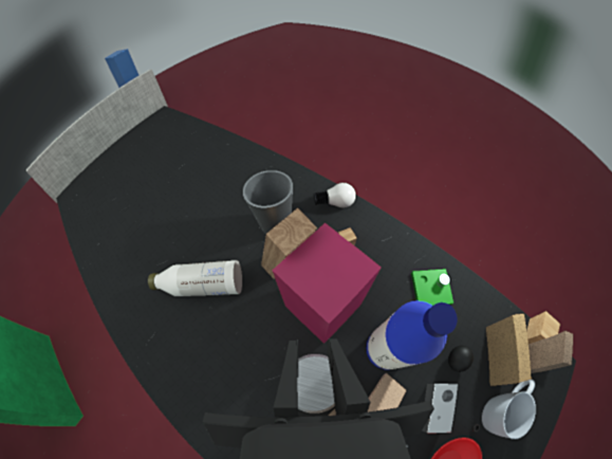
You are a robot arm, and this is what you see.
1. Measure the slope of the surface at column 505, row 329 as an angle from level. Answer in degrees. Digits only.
90
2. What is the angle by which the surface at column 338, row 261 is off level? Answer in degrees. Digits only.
0
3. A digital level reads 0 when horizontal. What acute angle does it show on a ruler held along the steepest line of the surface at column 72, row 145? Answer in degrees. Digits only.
90
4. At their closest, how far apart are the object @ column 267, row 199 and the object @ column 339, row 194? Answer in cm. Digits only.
5.0
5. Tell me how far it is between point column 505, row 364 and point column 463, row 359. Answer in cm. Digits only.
8.4
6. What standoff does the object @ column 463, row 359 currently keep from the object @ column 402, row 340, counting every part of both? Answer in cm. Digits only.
6.6
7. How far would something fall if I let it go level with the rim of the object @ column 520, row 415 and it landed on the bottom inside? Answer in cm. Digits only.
6.0
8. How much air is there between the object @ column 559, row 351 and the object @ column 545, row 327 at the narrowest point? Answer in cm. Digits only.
1.6
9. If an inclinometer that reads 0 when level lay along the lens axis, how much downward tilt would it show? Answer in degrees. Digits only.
57
